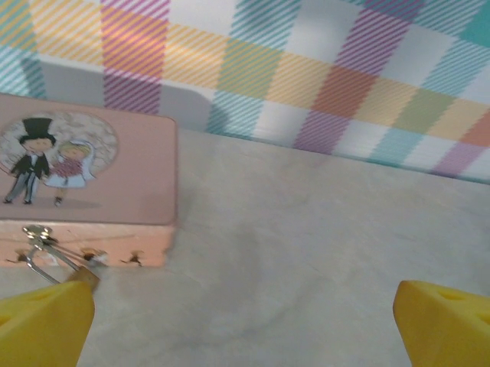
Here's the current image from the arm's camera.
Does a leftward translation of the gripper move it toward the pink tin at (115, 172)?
Yes.
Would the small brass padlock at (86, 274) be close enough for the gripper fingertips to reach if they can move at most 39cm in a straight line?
Yes.
